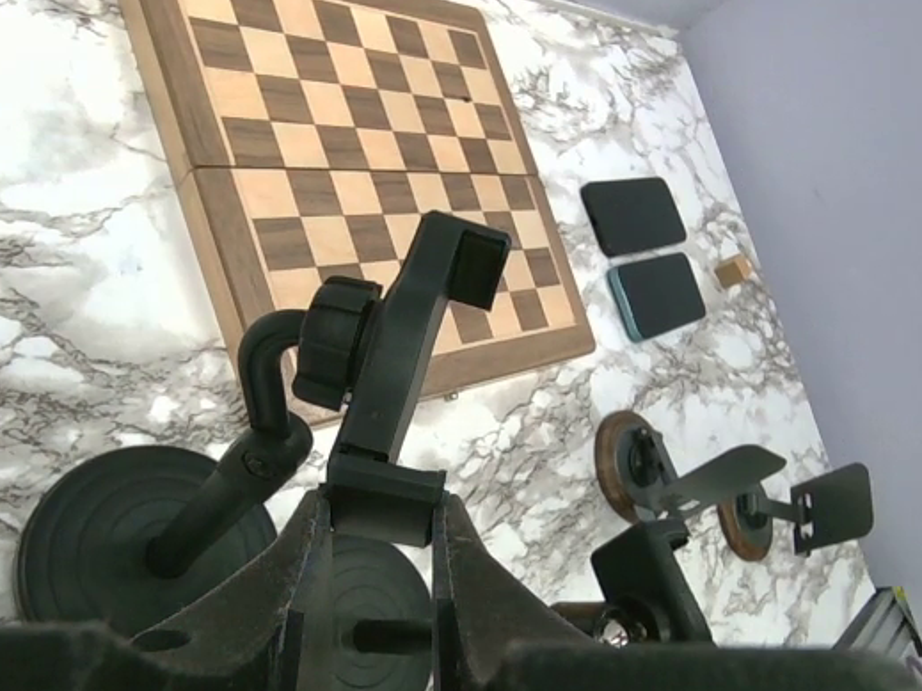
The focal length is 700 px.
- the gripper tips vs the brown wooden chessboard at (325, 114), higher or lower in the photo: lower
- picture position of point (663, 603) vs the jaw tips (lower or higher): lower
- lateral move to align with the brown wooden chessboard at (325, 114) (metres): left by 0.049
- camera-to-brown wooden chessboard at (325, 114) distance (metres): 0.419
